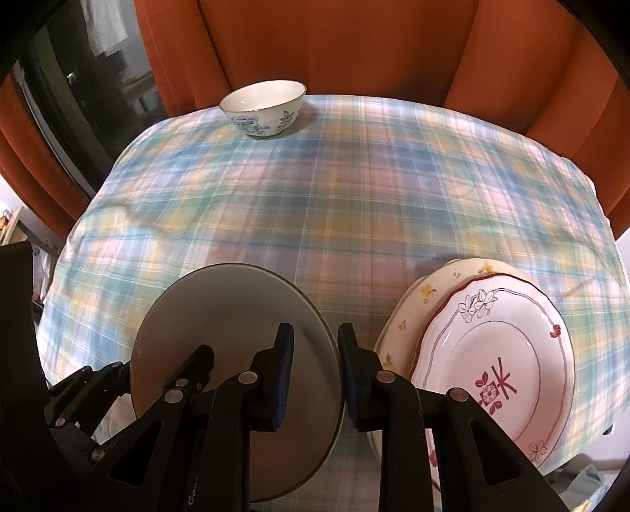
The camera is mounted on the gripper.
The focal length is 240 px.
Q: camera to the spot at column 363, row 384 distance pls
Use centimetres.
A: The spot at column 363, row 384 is at a depth of 7.5 cm.
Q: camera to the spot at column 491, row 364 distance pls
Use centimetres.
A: The spot at column 491, row 364 is at a depth of 14.4 cm.
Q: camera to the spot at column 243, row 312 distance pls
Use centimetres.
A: The spot at column 243, row 312 is at a depth of 13.5 cm.
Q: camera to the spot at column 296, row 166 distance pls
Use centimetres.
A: The spot at column 296, row 166 is at a depth of 28.5 cm.
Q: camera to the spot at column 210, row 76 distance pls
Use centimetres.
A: The spot at column 210, row 76 is at a depth of 32.7 cm.
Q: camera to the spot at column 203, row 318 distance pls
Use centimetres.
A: The spot at column 203, row 318 is at a depth of 13.7 cm.
